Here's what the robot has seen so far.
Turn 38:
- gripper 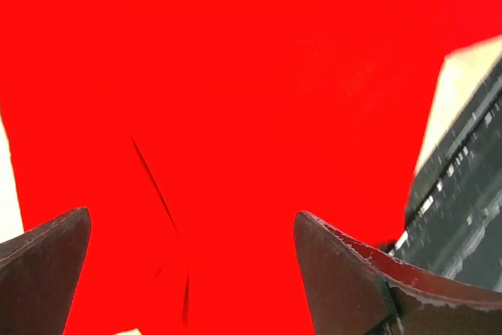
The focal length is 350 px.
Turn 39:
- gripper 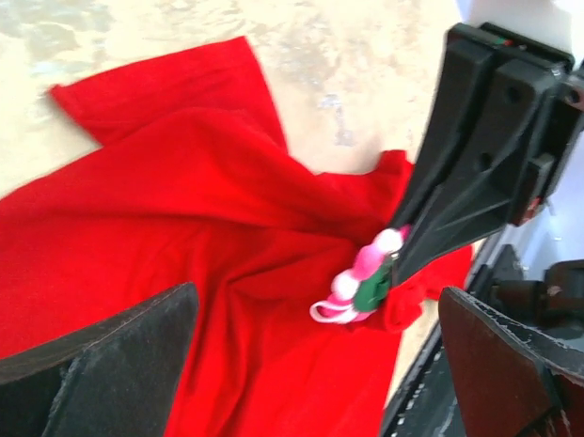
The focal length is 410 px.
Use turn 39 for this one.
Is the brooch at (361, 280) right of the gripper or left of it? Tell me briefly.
I'd say right.
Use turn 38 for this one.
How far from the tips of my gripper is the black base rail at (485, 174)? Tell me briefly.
About 0.370 m straight-line.
